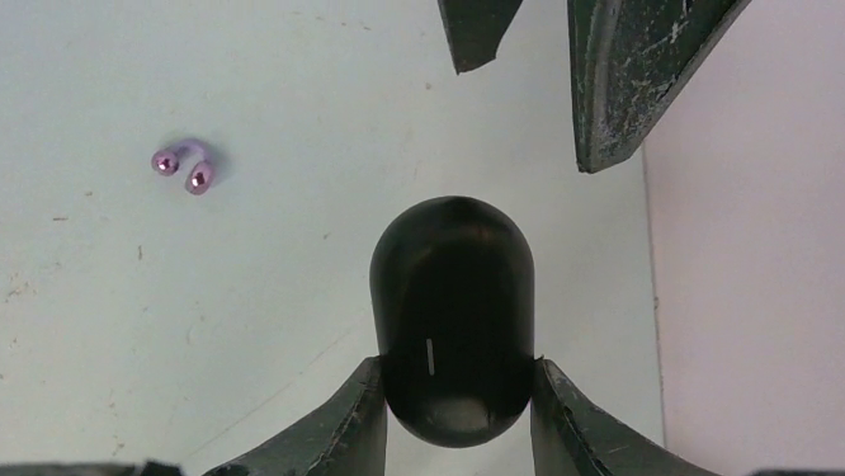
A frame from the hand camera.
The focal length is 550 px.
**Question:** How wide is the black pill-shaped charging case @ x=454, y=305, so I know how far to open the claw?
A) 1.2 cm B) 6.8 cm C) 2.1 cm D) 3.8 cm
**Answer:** D

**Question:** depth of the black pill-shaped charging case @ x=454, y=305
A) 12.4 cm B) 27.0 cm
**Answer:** A

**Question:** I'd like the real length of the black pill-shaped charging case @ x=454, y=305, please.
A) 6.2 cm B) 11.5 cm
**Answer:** A

